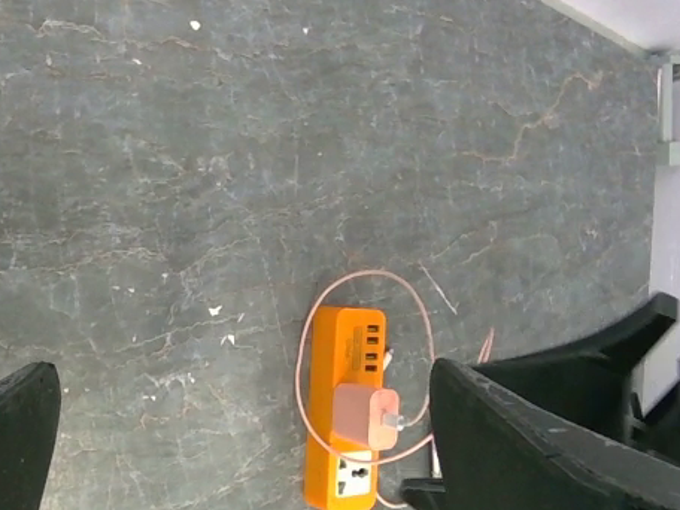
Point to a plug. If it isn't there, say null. (369, 419)
